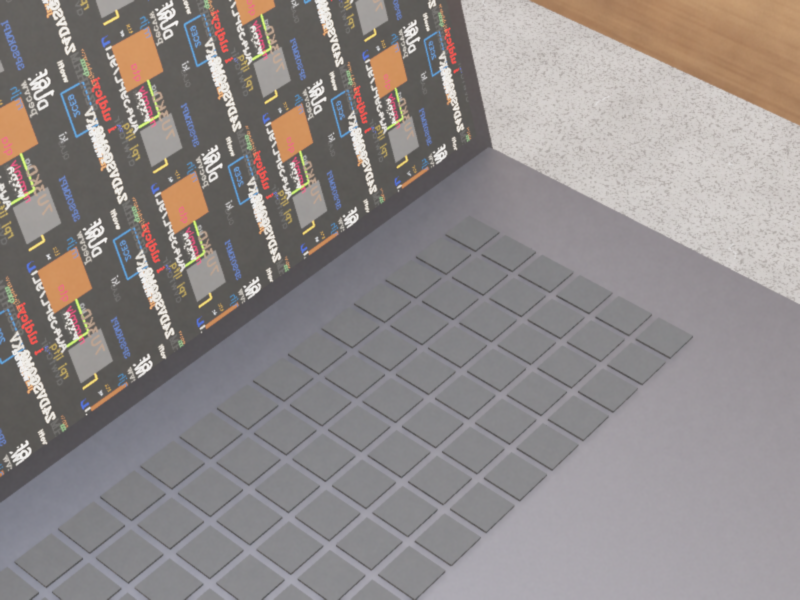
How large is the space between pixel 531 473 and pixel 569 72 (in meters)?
0.273

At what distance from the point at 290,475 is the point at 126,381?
7.2 centimetres

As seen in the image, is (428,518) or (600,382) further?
(600,382)

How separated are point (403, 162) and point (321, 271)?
0.062 m

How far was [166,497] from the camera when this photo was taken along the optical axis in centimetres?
56.5

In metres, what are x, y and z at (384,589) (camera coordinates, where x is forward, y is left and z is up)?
(0.536, 0.005, -0.096)

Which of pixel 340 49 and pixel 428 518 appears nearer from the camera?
pixel 428 518

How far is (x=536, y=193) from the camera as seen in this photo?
2.281 feet

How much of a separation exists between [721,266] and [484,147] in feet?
0.398

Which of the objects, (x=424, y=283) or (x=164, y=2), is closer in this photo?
(x=164, y=2)

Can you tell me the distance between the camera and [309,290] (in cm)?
64.7

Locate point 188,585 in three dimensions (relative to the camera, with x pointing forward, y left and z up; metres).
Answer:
(0.536, 0.070, -0.094)

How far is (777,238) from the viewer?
0.695 meters

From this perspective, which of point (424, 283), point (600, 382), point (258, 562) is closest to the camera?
point (258, 562)

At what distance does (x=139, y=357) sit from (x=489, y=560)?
0.150 m

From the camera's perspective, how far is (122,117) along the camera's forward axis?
568 millimetres

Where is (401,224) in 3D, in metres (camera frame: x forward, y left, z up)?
(0.678, -0.001, 0.032)

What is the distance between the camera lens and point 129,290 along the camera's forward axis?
586mm

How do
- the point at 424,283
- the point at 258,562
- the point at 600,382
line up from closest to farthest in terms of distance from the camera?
the point at 258,562 < the point at 600,382 < the point at 424,283

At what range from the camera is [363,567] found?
0.544 m

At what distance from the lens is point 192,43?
585mm

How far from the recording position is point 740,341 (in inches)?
24.77

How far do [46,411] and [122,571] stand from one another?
6.7 cm
